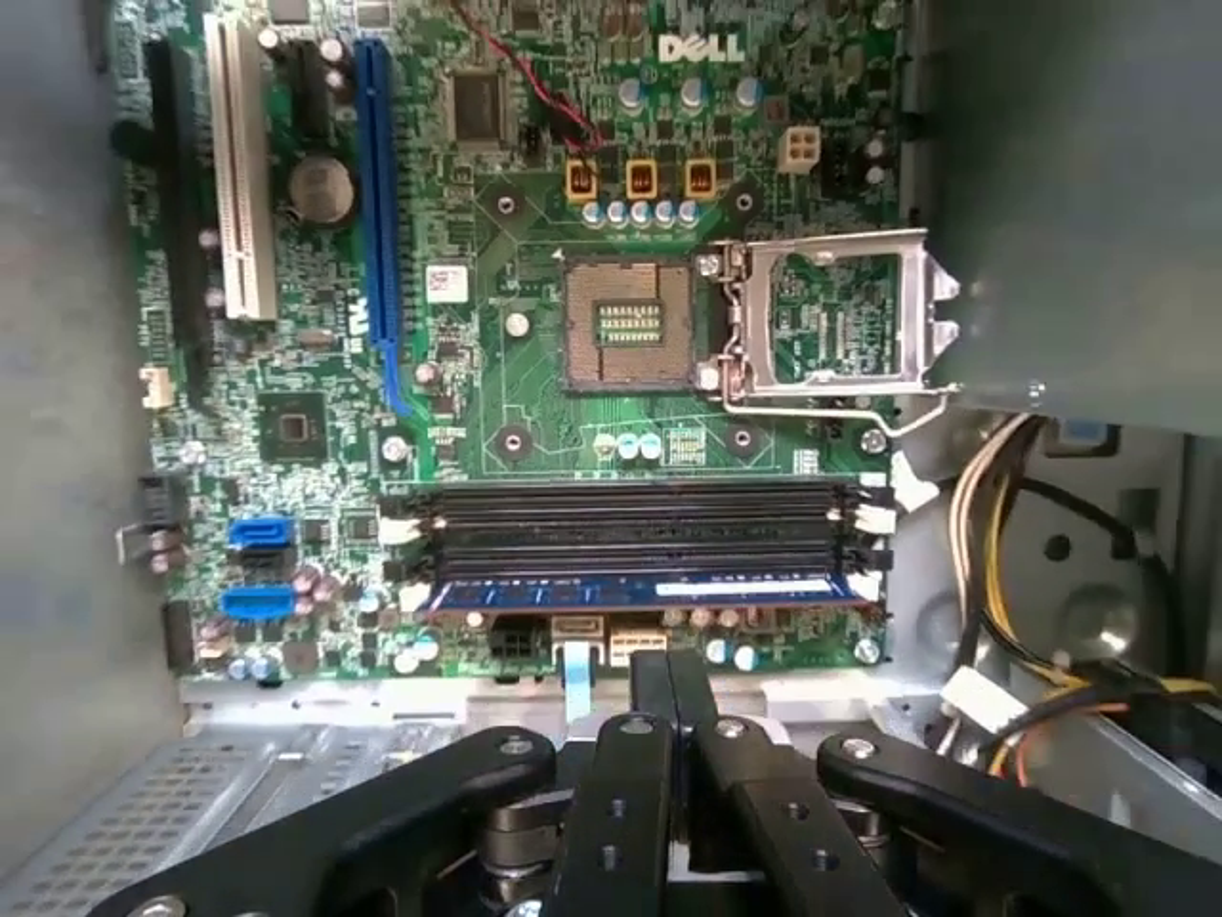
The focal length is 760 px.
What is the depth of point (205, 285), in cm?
23.7
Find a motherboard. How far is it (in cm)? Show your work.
Position in the image: (485, 421)
Edges: (141, 342), (912, 330)
Apparent span = √((912 - 141)² + (342 - 330)²) = 771 px
Physical span ≈ 24.3 cm
Distance from the camera = focal length · physical span / apparent span = 760 · 24.3 / 771 = 24.0 cm
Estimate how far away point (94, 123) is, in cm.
22.8
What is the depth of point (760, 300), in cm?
23.6
